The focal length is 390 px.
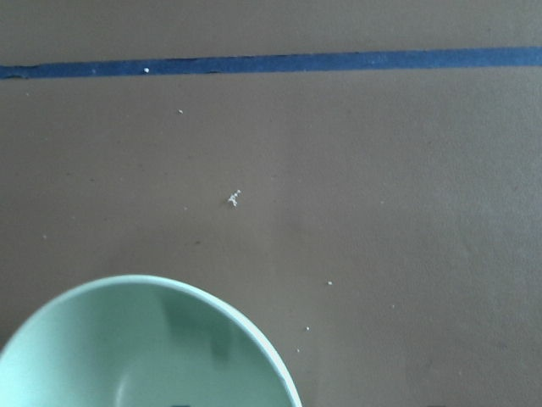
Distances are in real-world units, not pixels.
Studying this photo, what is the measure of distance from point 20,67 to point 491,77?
0.277 meters

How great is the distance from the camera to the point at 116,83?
234 mm

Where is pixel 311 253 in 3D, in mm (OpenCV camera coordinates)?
(20, 26, 198)

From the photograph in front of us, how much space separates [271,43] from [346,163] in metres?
0.081

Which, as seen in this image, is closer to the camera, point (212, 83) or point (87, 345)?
point (87, 345)

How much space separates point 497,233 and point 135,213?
18.6 centimetres

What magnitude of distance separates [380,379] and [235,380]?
0.225 ft

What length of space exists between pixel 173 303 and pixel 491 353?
0.145 m

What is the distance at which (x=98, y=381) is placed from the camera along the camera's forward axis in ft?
0.604

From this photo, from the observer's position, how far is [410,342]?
0.184 m

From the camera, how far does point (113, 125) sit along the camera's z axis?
230mm

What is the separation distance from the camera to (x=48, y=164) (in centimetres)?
23.5

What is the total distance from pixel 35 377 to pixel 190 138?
13.5 centimetres

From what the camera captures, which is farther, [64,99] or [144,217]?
[64,99]

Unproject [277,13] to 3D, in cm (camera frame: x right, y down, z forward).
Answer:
(0.3, -10.6, 22.1)

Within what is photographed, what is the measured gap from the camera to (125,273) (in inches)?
8.47

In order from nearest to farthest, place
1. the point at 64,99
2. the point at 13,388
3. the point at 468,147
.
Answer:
the point at 13,388
the point at 468,147
the point at 64,99

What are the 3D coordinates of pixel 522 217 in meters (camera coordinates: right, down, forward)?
(0.117, 0.007, 0.183)

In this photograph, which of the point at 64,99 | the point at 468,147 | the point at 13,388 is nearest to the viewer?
the point at 13,388

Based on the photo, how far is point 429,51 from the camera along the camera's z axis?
20.2cm

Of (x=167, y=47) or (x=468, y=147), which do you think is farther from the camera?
(x=167, y=47)

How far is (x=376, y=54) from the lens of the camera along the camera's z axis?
8.16 inches

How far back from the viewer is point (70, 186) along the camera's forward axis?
22.9cm
